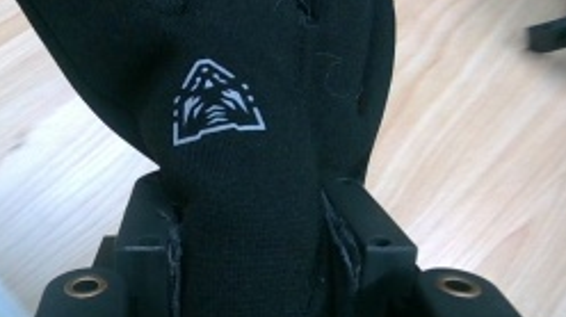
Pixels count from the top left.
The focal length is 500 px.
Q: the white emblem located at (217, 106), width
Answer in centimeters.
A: The white emblem located at (217, 106): about 1.6 cm.
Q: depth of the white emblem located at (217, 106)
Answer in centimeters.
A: Somewhere near 10.0 cm.
